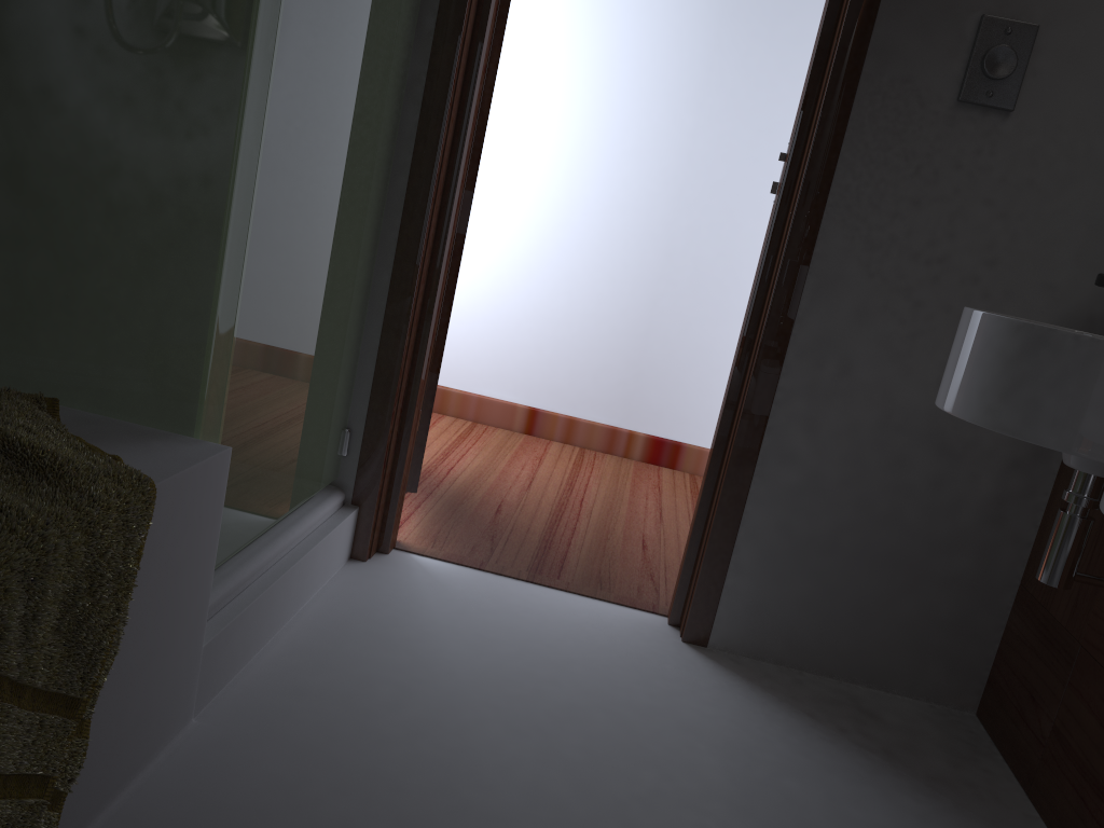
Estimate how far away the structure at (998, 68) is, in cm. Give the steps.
Edges: (1009, 19), (984, 105)
Physical size ~ 17.5 cm
Apparent size = sqrt((1009 - 984)**2 + (105 - 19)**2) = 90 px
Focal length ~ 960 px
Depth = focal length * physical size / apparent size = 960 * 17.5 / 90 = 186.7 cm
